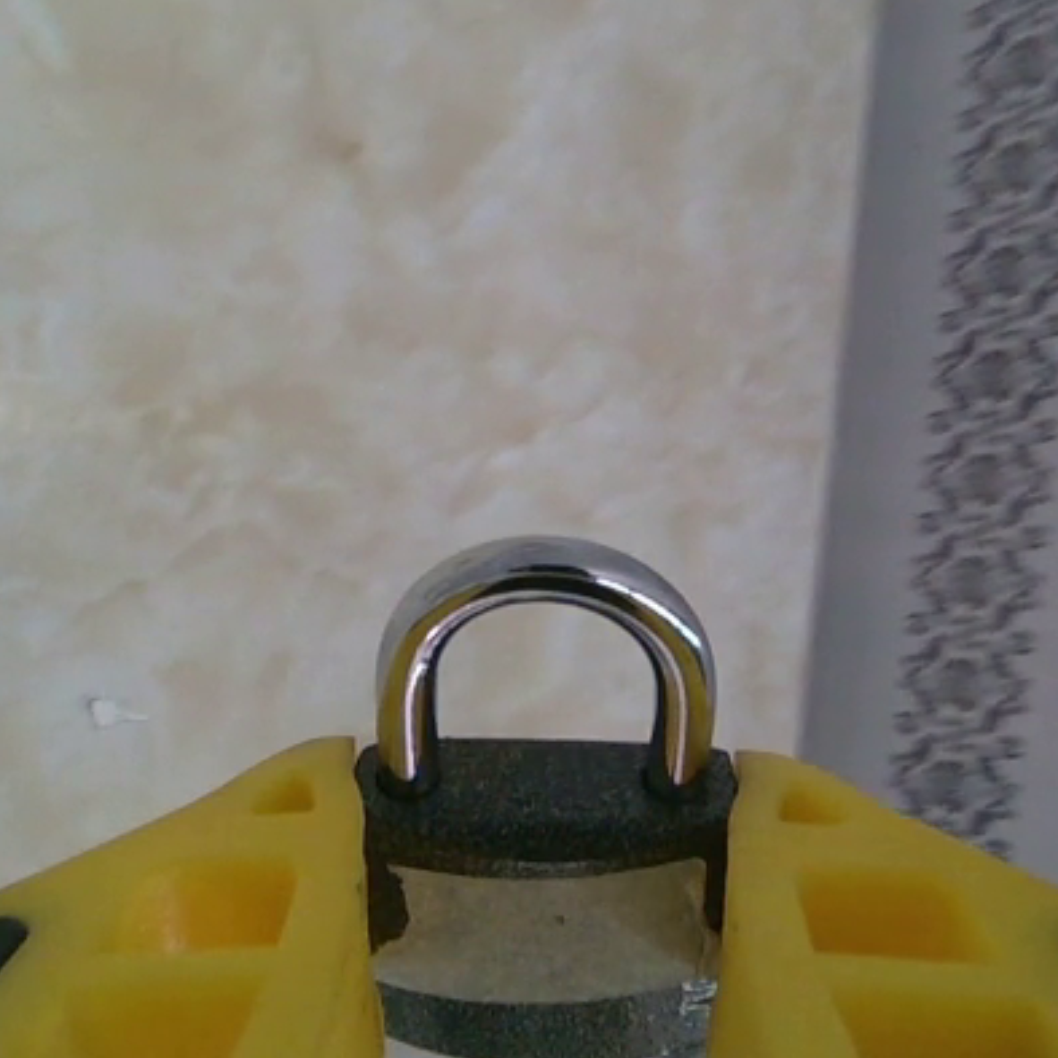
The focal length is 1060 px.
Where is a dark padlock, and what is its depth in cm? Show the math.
Position in the image: (541, 871)
Edge pixels: (363, 801), (731, 801)
Size in pixels = 731 - 363 = 368 px
Real size ~ 2.9 cm
Distance = focal length * real size / size in pixels = 1060 * 2.9 / 368 = 8.4 cm
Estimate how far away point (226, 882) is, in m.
0.072
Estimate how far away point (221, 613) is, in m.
0.264
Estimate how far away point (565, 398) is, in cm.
37.8
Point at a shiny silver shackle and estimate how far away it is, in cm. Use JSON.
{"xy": [570, 570], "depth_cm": 8.0}
